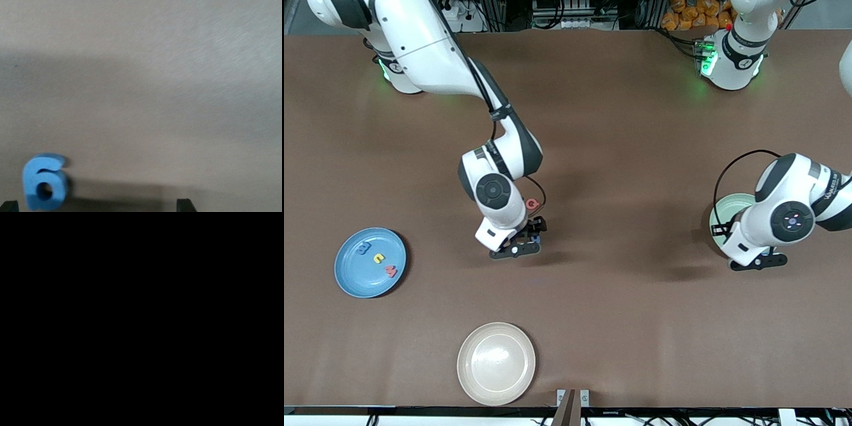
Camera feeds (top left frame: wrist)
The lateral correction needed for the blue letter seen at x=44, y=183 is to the left.
